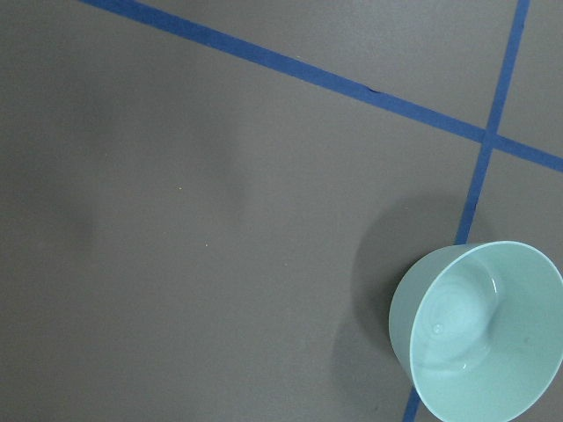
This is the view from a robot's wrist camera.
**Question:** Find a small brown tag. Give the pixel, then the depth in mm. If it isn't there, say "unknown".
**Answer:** unknown

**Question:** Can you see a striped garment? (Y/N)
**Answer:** N.

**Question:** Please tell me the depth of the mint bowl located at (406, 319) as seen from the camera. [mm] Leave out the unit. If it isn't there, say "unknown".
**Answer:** 246

